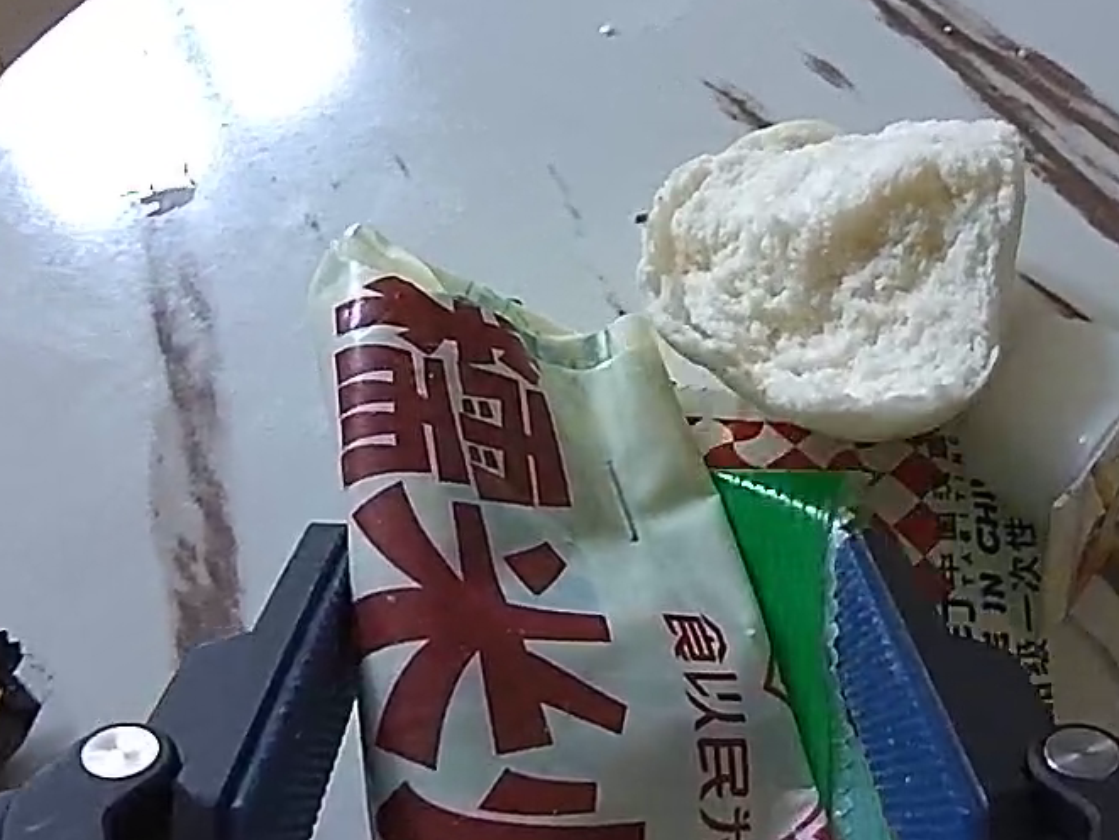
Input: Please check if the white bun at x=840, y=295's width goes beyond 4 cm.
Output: yes
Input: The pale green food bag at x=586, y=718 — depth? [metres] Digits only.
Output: 0.102
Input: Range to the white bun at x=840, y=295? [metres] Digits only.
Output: 0.140
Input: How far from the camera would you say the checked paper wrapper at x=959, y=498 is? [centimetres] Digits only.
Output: 13.2
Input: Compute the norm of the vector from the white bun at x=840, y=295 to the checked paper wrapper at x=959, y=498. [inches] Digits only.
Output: 1.3
